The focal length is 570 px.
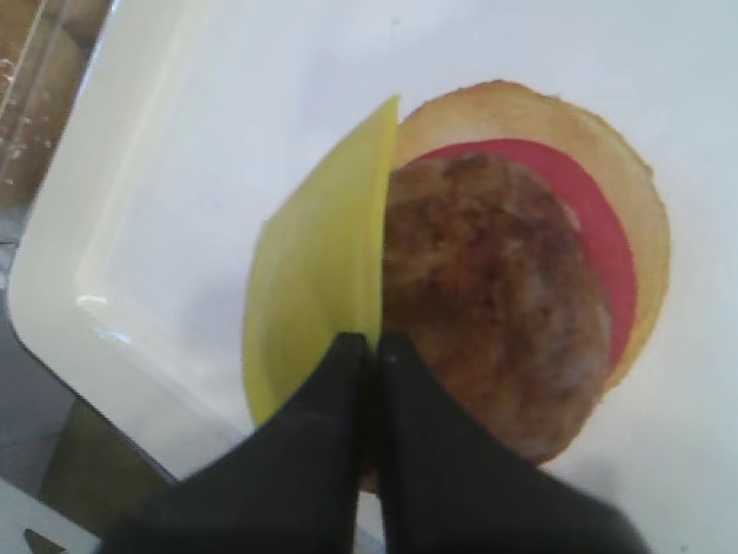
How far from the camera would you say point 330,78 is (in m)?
0.21

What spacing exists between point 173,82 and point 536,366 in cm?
18.9

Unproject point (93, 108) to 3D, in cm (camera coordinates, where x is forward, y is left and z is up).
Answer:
(23.0, 11.0, 6.7)

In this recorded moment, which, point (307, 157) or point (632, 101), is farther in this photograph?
point (307, 157)

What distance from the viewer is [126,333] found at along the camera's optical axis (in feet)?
0.80

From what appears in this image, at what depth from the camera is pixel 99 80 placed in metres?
0.23

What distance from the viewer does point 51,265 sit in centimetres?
24.5

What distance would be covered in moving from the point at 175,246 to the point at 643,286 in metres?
0.17

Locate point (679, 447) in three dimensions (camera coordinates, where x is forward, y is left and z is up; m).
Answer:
(0.157, -0.084, -0.046)

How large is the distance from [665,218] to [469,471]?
0.368 feet

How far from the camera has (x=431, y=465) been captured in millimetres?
69

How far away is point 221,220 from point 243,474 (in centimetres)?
17.0

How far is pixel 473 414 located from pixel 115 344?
165 mm

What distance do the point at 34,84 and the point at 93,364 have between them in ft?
0.36

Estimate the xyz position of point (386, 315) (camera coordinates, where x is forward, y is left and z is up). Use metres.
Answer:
(0.154, -0.005, -0.010)

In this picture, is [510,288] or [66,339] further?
[66,339]

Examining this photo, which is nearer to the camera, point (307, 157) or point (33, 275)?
point (307, 157)

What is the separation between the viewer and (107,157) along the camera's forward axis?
0.794 ft

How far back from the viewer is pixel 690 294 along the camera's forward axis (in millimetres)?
157

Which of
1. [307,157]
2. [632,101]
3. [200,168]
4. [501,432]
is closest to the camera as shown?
[501,432]

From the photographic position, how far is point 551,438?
13.3 cm

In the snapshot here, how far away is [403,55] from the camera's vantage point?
196 mm

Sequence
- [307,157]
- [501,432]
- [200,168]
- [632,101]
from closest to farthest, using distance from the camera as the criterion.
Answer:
[501,432], [632,101], [307,157], [200,168]
